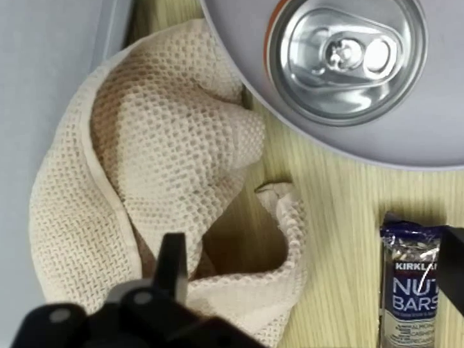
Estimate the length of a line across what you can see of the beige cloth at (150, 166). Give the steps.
Real span ≈ 14.1 cm
Opposite edges: (50, 148), (296, 194)
Apparent span = √((296 - 50)² + (194 - 148)²) = 250 px
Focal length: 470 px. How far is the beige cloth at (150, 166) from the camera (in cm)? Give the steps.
Distance from the camera = focal length · real span / apparent span = 470 · 14.1 / 250 = 26.5 cm
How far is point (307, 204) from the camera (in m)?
0.306
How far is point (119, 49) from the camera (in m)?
0.259
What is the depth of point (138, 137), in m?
0.256
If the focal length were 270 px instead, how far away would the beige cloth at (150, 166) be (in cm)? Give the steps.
Distance from the camera = focal length · real span / apparent span = 270 · 14.1 / 250 = 15.2 cm
